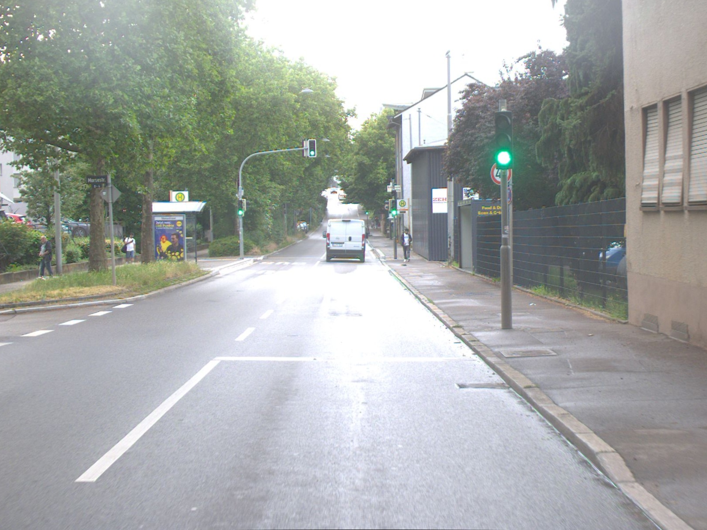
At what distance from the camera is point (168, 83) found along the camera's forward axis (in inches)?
1543

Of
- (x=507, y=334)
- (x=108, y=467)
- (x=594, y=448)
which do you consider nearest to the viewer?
(x=108, y=467)

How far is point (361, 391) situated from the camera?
14810 millimetres

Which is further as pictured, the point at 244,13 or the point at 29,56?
the point at 244,13

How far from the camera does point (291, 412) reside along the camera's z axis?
43.3 ft

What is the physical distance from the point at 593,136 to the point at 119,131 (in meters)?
15.3

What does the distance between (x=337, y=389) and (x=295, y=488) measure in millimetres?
5834

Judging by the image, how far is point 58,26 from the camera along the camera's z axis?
3691 centimetres

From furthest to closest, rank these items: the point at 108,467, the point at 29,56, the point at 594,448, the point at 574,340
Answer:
the point at 29,56, the point at 574,340, the point at 594,448, the point at 108,467

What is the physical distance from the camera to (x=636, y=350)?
18.1 m

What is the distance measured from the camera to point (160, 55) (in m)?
38.1

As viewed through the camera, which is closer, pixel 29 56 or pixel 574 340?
pixel 574 340

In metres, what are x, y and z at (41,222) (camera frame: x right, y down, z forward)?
(-11.85, -1.59, 57.53)

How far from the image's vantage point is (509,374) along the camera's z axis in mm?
16604

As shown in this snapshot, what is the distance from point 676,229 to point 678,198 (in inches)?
29.4

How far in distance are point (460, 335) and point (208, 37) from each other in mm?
25195

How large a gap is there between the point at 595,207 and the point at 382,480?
732 inches

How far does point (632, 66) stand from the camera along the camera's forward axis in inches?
1019

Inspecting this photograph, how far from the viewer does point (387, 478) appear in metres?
9.63

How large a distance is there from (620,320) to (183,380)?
973 centimetres

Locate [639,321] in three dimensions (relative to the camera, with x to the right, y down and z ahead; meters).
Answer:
(4.28, 0.84, 22.66)

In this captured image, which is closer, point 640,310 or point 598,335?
point 598,335

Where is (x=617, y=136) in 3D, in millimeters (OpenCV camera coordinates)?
(4495, -2175, 25762)
